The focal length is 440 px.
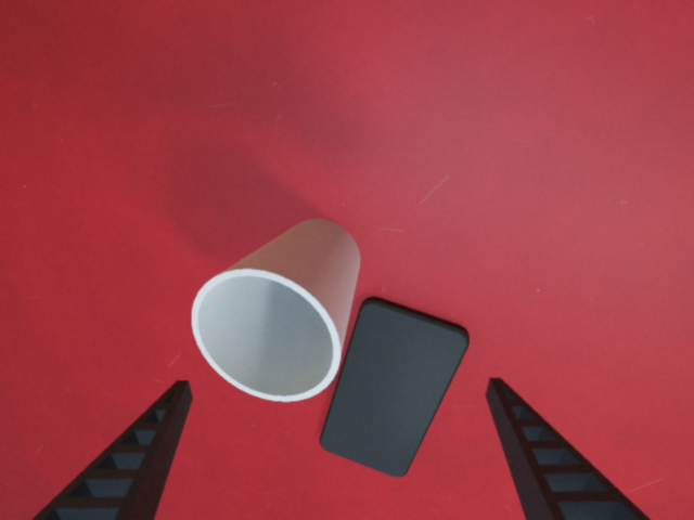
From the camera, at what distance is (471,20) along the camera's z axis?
0.194 meters

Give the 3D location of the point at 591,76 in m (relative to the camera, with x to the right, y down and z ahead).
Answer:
(0.108, -0.081, 0.192)

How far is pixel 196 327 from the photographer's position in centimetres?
19.8

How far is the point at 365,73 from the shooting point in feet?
0.703

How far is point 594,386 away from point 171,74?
0.301m

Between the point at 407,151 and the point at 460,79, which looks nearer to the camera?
the point at 460,79

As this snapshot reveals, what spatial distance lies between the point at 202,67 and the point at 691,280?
0.275 metres

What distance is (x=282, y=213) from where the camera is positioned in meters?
0.260

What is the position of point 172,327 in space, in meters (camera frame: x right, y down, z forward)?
(-0.129, 0.050, 0.324)

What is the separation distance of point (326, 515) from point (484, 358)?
8.60 inches

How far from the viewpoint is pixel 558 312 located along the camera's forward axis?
24.4cm

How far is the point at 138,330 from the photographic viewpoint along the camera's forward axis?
0.334 m

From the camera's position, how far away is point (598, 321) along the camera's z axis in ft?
0.790

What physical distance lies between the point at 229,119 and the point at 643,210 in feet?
0.713

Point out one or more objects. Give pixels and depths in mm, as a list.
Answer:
- cup [275, 319]: 244 mm
- phone [392, 385]: 286 mm

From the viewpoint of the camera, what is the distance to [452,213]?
0.234 m

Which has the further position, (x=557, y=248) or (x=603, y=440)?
(x=603, y=440)

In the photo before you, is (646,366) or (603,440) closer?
(646,366)
